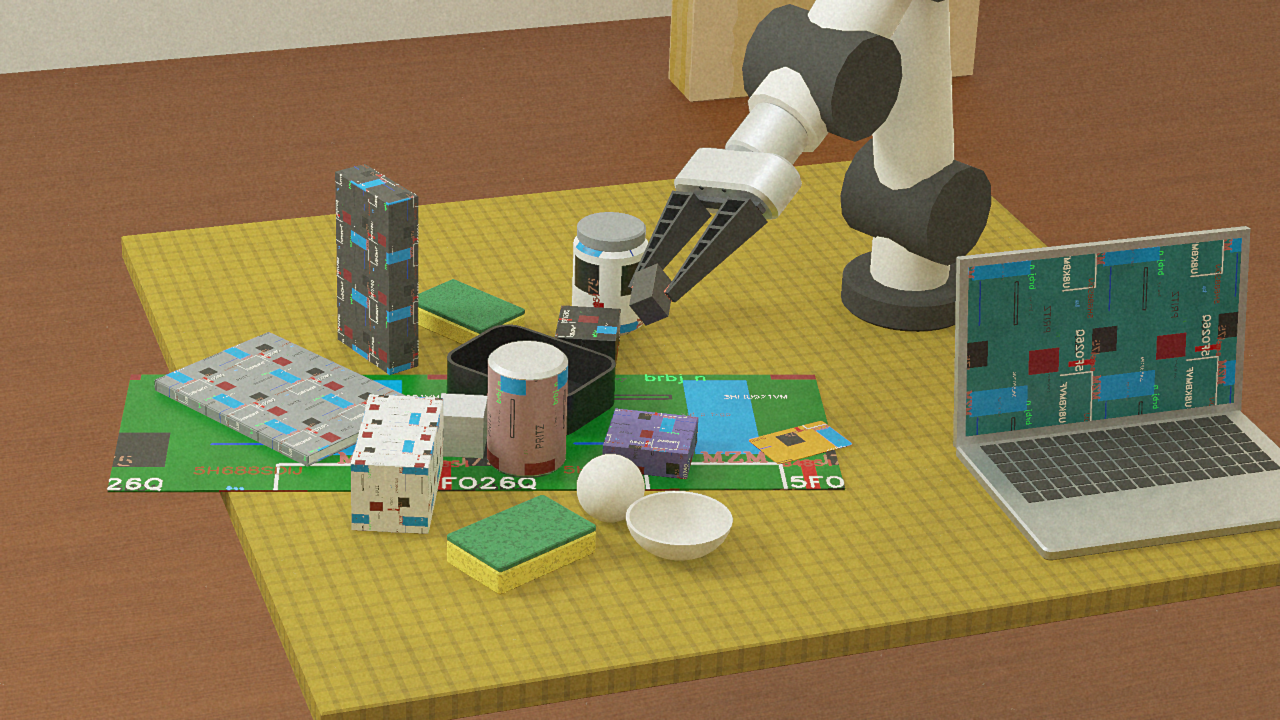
Which has more distance from the camera: point (147, 541) or point (435, 310)?
point (147, 541)
Point (314, 204) is how far from the camera?
4.79 meters
how far away is point (1167, 376) from the block near (464, 425)
0.69 meters
distance from camera to the box near (397, 464)?
2.49 meters
